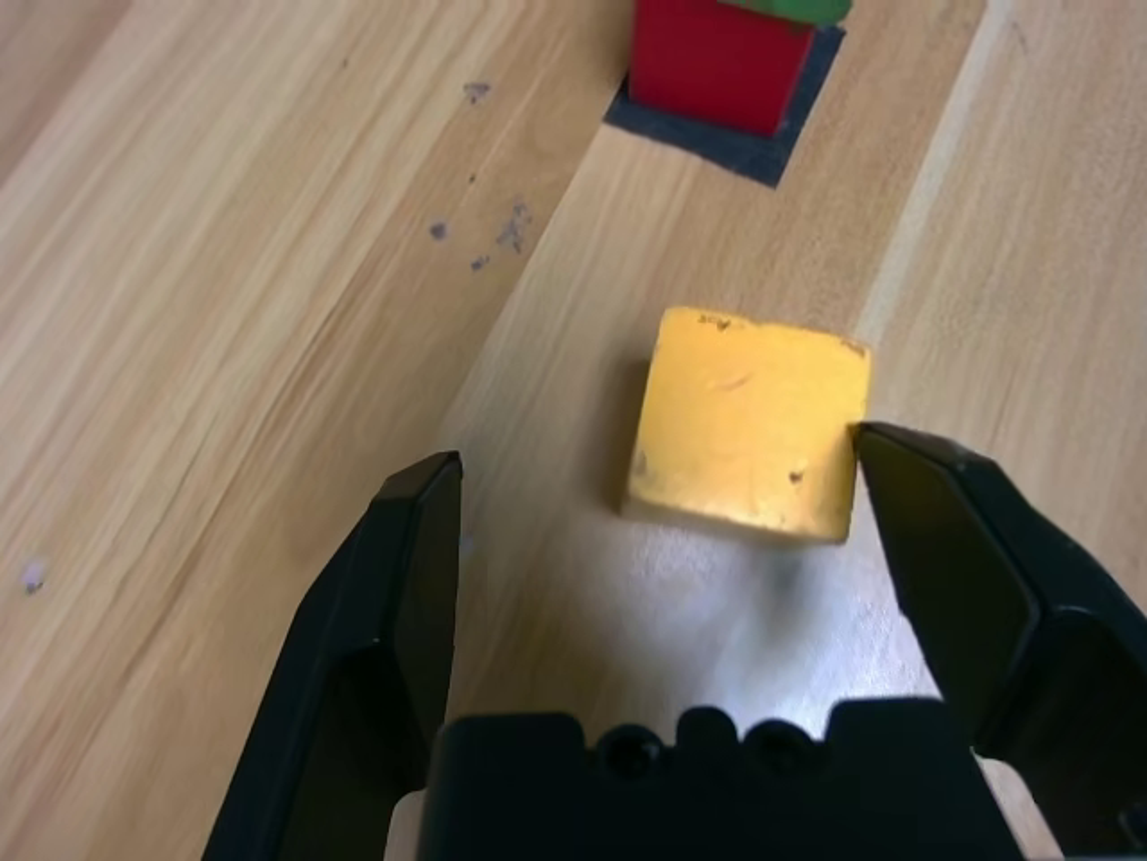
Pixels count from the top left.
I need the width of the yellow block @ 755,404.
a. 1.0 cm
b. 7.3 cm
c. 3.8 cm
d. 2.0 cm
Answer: c. 3.8 cm
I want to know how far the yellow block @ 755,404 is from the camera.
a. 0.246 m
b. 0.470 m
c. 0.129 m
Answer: c. 0.129 m
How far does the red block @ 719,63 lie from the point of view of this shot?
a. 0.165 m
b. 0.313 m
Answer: a. 0.165 m
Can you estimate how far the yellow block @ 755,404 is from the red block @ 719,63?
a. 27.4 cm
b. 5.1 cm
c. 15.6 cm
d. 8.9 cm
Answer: d. 8.9 cm
